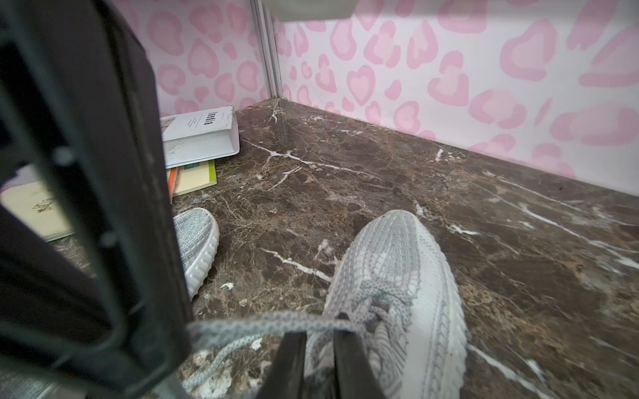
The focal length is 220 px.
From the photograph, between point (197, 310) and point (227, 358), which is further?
point (197, 310)

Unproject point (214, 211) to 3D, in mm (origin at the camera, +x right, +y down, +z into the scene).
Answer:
(-137, 14, 299)

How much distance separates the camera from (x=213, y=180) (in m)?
0.341

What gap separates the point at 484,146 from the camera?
38.0 cm

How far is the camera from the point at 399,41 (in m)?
0.399

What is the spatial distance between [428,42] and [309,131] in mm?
246

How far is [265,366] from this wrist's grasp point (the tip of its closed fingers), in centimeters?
10.3

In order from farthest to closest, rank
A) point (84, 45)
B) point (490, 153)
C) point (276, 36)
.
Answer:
1. point (276, 36)
2. point (490, 153)
3. point (84, 45)

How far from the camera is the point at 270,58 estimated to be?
61.4cm

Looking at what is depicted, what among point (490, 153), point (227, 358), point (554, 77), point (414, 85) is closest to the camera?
point (227, 358)

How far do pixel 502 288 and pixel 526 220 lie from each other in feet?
0.333

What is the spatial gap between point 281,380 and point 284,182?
28.4 centimetres

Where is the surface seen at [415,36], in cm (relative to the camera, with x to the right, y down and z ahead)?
(16.7, -25.9, 37.9)

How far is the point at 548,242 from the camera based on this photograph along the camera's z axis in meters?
0.225

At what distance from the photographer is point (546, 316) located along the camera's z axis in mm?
176

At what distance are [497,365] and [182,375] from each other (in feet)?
0.742

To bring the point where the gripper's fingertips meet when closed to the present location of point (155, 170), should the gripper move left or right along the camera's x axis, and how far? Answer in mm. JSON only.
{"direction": "left", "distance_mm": 42}

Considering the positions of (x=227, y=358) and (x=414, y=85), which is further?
(x=414, y=85)

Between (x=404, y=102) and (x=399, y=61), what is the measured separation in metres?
0.070

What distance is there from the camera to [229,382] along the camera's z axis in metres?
0.160

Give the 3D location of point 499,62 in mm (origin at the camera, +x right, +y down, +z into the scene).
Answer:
(263, -186, 321)

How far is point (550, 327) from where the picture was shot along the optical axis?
0.171 metres

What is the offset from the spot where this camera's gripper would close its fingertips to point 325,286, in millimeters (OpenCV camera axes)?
(7, 24, 113)

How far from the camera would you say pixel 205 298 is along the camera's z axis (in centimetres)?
20.9

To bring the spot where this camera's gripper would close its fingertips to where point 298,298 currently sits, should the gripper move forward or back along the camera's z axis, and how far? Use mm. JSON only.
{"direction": "forward", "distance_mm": 107}

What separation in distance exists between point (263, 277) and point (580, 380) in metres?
0.241
